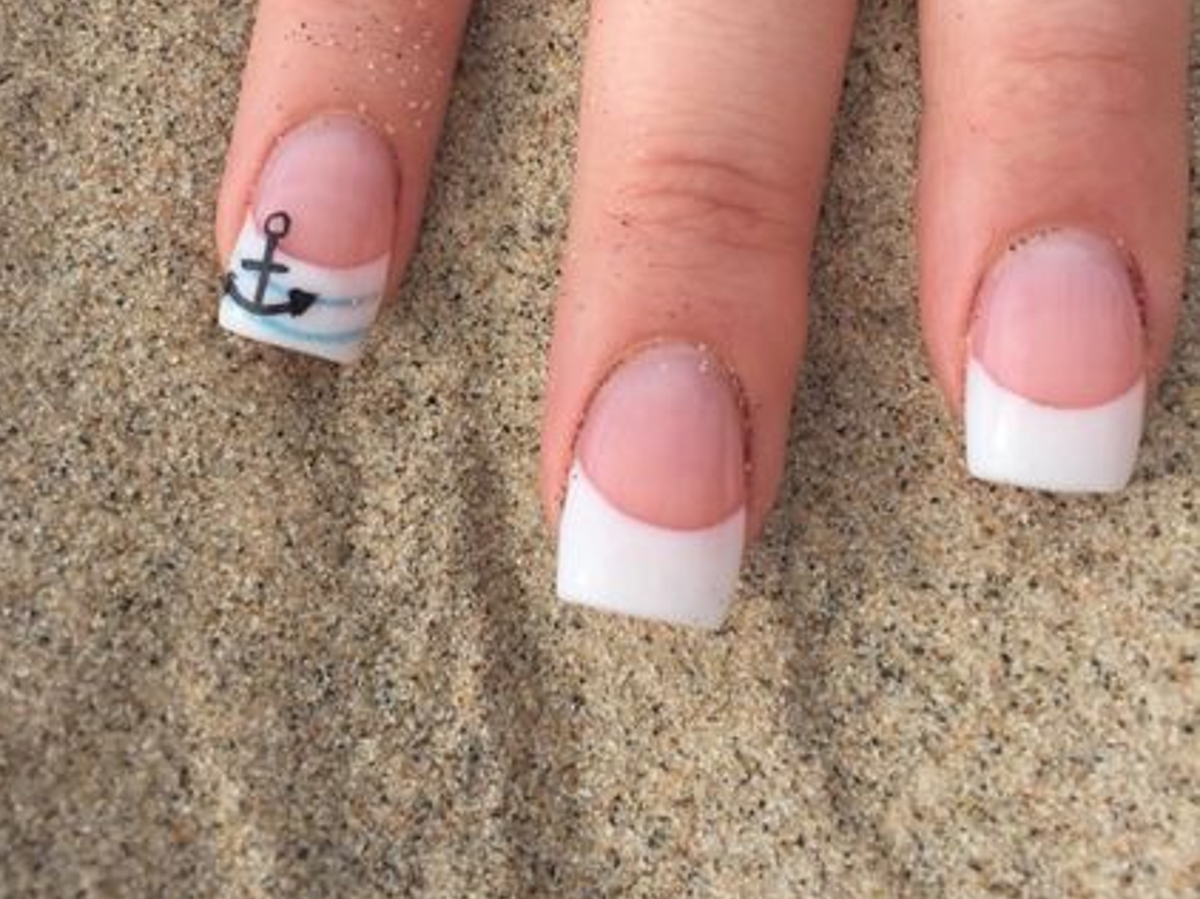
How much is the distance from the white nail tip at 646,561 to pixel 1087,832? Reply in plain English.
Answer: roughly 33 millimetres
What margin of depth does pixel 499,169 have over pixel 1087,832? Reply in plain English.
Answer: Close to 25 millimetres.
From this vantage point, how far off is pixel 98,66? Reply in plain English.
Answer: The depth is 192 millimetres.
